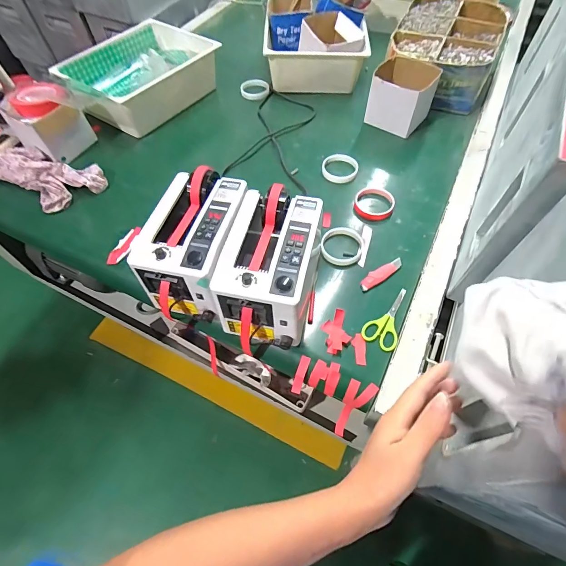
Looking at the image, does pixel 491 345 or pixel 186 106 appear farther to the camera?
pixel 186 106

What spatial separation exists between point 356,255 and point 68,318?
1.243m

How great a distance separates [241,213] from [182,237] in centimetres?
10.4

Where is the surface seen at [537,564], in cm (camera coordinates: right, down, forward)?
(70.6, 78.1, 96.3)

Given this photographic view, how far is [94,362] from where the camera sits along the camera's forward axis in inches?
51.51

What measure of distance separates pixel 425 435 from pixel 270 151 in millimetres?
774

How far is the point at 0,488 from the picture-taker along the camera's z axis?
1129 mm

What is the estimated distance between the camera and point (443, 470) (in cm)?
41.9

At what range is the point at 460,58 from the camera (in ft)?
2.974

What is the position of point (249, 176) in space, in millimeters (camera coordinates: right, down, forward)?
(-78, -248, 808)

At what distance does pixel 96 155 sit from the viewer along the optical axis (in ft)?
2.979

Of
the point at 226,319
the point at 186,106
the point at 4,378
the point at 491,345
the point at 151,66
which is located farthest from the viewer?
the point at 4,378

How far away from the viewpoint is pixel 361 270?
67.7cm

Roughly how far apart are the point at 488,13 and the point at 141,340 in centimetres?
156.6

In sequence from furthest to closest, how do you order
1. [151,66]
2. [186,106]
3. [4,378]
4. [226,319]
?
[4,378] > [186,106] > [151,66] > [226,319]

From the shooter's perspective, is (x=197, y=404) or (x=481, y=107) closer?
(x=481, y=107)

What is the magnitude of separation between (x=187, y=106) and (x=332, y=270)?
27.41 inches

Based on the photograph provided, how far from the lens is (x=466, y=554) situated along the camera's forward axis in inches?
39.84

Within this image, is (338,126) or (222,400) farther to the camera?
(222,400)

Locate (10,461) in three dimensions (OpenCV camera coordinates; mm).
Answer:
(-891, 585, 1135)

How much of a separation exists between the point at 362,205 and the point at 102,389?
3.746 feet

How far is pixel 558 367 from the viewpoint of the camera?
0.198 metres

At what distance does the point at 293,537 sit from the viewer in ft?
0.798
